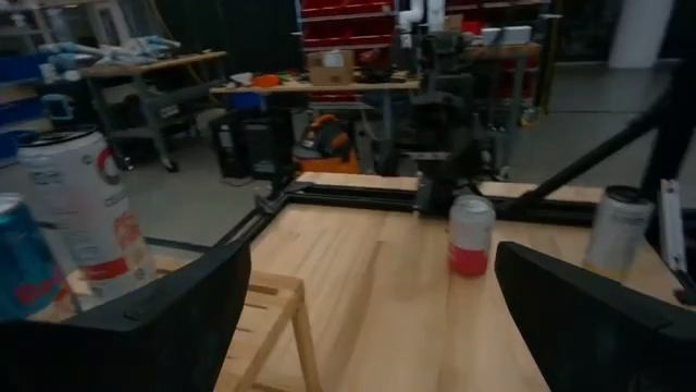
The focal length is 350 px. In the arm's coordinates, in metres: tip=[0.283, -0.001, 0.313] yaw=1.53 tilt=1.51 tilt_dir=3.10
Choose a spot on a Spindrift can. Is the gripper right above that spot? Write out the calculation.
Spindrift can: at (66, 159)
Where the gripper would land: below the image
Error right in the image ≈ -0.226 m
Error up in the image ≈ 0.163 m
Image right, in the arm's axes = (cos(yaw), sin(yaw)) = (cos(1.53), sin(1.53)) = (0.041, 0.999)
Image up, in the arm's axes = (-sin(yaw), cos(yaw)) = (-0.999, 0.041)
Move = error right * image right + error up * image up = -0.226 * (0.041, 0.999) + 0.163 * (-0.999, 0.041) = (-0.172, -0.219) m
New position = tip + move = (0.283, -0.001) + (-0.172, -0.219) = (0.111, -0.220) m
Length of the move = sqrt((-0.172)^2 + (-0.219)^2) = 0.278 m
Lined up (within 0.02 m)? 0.278 >= 0.02, so no
